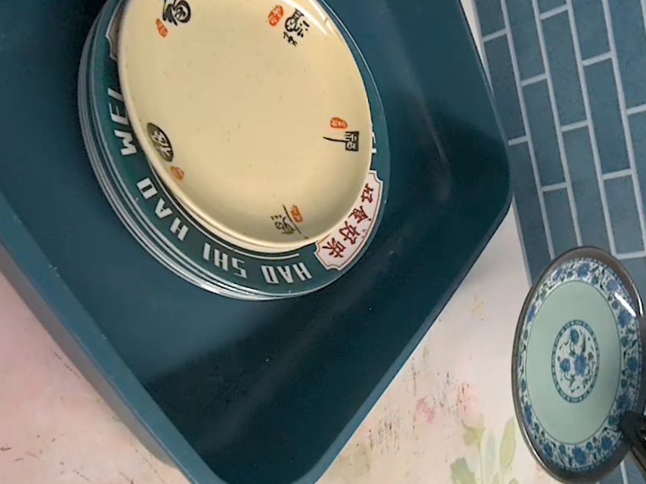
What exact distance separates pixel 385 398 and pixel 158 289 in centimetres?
18.9

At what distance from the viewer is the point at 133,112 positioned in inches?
10.73

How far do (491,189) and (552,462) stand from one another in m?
0.212

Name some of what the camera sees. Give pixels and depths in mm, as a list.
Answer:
- pale yellow plate [247, 113]: 331 mm

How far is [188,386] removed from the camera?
1.068ft

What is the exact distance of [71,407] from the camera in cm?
29.4

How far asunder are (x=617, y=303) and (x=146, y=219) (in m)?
0.306

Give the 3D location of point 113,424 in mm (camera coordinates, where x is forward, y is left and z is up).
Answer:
(304, 92, -82)

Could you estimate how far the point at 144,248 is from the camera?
0.323 m

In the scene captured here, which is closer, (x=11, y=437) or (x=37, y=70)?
(x=11, y=437)

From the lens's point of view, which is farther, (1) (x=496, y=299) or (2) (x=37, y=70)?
(1) (x=496, y=299)

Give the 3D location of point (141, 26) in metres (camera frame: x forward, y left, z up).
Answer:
(0.287, 0.076, 0.092)

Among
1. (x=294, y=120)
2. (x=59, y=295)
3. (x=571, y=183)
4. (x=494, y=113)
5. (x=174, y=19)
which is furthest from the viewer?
(x=571, y=183)

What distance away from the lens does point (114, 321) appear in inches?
12.07

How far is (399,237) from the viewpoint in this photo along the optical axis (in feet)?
1.458

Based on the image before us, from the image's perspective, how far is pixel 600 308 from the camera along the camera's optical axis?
375 mm

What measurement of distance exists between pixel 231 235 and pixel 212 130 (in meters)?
0.055

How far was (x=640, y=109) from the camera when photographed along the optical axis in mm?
541
